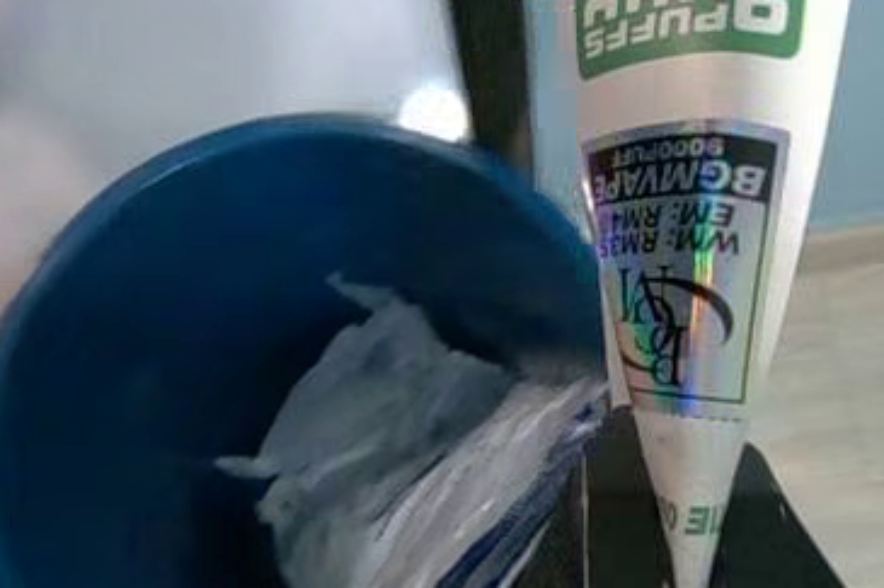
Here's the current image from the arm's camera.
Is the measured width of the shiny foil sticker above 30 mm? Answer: No
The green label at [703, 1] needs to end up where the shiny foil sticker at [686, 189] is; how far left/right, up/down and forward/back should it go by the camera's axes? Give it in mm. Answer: 1 mm to the left, 13 mm down and 2 mm forward
